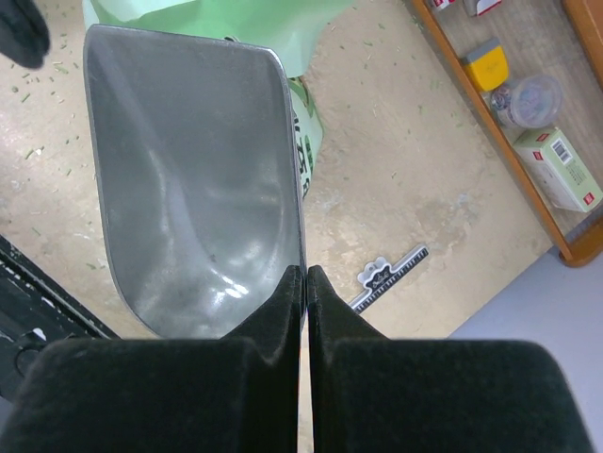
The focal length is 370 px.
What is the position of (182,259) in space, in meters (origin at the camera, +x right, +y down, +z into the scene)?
(-0.058, 0.013, 0.170)

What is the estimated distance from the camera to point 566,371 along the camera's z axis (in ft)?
1.40

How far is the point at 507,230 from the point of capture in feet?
1.70

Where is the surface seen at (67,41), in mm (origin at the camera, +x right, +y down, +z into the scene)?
(-251, -198, 381)

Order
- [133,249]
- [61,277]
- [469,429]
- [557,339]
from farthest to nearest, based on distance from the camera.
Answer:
[557,339]
[61,277]
[133,249]
[469,429]

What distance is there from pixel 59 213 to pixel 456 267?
19.87 inches

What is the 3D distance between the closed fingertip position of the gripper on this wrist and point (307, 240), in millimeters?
322

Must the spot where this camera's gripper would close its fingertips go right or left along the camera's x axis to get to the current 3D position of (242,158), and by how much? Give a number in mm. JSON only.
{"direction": "left", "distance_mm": 24}

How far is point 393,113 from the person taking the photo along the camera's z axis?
1.496 ft

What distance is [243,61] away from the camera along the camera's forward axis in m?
0.11

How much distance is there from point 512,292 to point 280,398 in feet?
1.95

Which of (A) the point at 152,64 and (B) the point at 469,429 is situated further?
(A) the point at 152,64

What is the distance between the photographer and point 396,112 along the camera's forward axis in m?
0.46

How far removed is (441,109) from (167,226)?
0.41 meters

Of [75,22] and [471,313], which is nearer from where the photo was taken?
[75,22]

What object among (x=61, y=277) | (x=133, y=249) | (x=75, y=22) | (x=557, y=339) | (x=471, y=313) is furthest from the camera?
(x=471, y=313)

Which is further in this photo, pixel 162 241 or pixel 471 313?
pixel 471 313

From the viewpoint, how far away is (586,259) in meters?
0.52

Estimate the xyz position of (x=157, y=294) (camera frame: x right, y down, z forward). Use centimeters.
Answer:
(-6.7, 2.8, 16.4)

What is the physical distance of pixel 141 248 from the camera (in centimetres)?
15.5

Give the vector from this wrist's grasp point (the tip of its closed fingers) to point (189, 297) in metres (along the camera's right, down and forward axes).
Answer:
(-0.053, 0.015, 0.022)

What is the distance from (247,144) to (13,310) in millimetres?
445

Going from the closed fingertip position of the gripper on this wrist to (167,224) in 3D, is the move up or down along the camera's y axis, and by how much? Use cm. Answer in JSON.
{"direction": "up", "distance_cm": 1.9}

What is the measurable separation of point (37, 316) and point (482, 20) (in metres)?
0.64

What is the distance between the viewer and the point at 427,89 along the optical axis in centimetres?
45.6

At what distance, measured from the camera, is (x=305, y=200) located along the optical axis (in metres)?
0.46

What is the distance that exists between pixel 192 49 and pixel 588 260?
1.975ft
